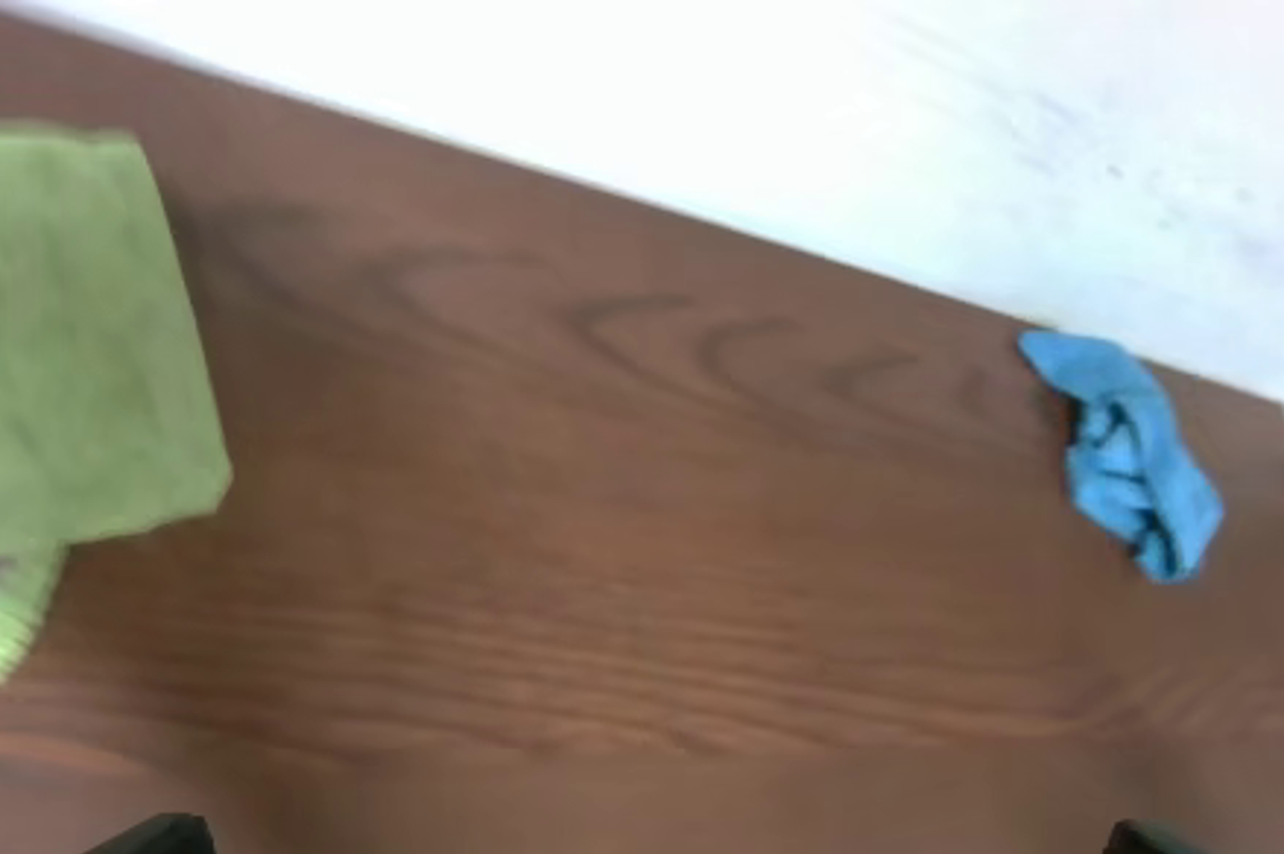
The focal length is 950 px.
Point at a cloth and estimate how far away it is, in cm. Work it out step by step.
Position in the image: (1142, 486)
Endpoints: (1058, 333), (1187, 576)
Size in pixels = sqrt((1187 - 1058)^2 + (576 - 333)^2) = 275 px
Actual size ≈ 22.2 cm
Distance from the camera = focal length * actual size / size in pixels = 950 * 22.2 / 275 = 76.7 cm
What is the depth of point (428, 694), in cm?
43.2
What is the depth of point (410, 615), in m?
0.44
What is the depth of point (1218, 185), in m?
0.71
